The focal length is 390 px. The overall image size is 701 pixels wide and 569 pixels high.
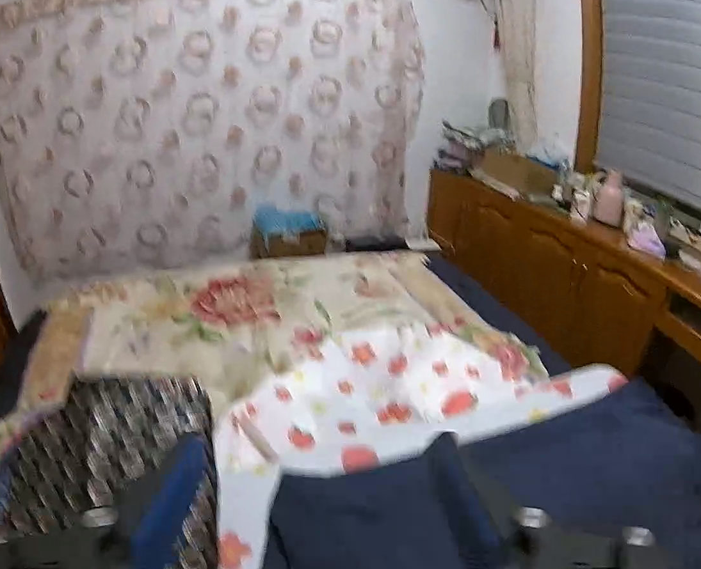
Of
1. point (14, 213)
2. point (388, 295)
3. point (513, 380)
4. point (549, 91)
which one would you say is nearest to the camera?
point (513, 380)

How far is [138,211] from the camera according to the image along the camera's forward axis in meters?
1.677

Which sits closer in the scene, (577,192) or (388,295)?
(388,295)

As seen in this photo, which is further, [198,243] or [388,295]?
[198,243]

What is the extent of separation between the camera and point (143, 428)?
21.6cm

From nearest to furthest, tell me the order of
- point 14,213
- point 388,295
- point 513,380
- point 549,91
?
1. point 513,380
2. point 388,295
3. point 14,213
4. point 549,91

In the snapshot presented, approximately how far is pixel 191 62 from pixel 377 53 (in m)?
0.906

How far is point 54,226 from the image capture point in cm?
151.5

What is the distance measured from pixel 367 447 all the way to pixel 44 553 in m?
0.297

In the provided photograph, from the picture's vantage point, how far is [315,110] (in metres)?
1.825

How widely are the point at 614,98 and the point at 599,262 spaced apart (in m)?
0.916

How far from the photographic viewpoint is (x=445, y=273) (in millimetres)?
1377

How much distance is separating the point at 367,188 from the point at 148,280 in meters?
1.269

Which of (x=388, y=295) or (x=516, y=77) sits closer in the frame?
(x=388, y=295)

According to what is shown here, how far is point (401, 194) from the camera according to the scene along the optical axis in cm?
216.0

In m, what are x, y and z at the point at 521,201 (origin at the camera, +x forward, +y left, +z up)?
(1.615, -0.754, 0.384)

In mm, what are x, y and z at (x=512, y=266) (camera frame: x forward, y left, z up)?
(1713, -742, 98)

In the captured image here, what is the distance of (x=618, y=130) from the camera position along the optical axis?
1.471 m

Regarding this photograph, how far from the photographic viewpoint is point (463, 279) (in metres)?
1.349

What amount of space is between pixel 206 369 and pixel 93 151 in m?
1.375

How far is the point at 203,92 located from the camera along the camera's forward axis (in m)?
1.589

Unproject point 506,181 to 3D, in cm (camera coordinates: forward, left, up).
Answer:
(171.2, -72.9, 49.5)

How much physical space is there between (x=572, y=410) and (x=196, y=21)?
1950 mm
